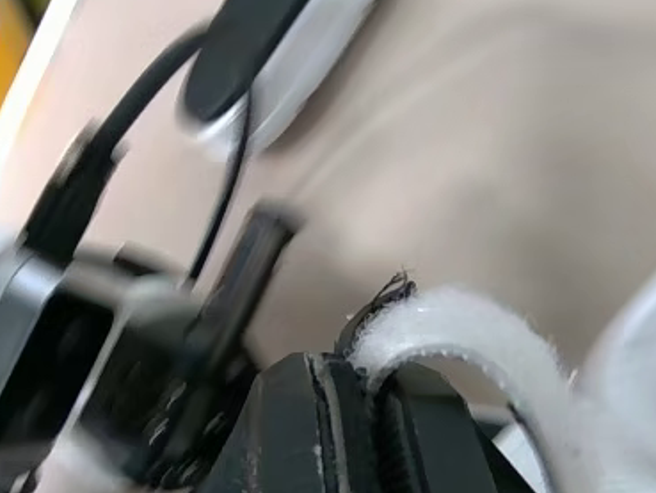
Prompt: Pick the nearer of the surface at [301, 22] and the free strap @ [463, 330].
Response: The free strap @ [463, 330].

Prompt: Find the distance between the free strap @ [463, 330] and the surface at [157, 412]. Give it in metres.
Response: 0.117 m.

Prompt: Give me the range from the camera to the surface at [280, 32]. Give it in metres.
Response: 0.267 m.

